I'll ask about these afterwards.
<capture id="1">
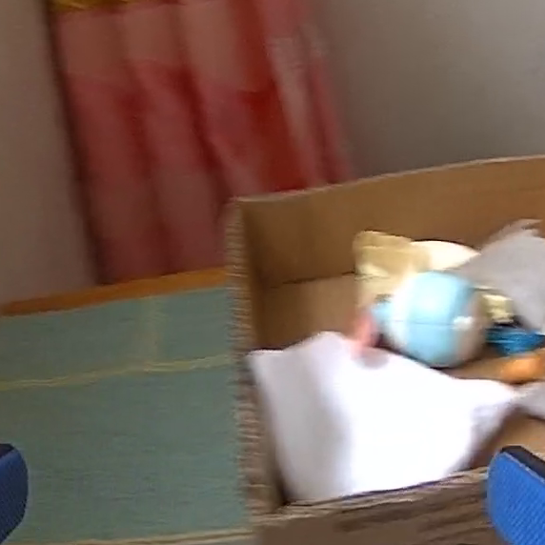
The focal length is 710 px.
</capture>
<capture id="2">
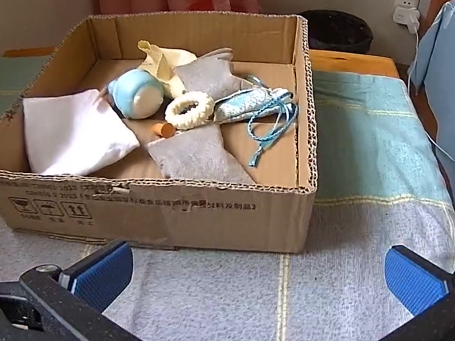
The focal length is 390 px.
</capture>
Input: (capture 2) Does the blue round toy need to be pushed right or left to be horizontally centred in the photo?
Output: right
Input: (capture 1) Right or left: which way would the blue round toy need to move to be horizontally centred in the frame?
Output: left
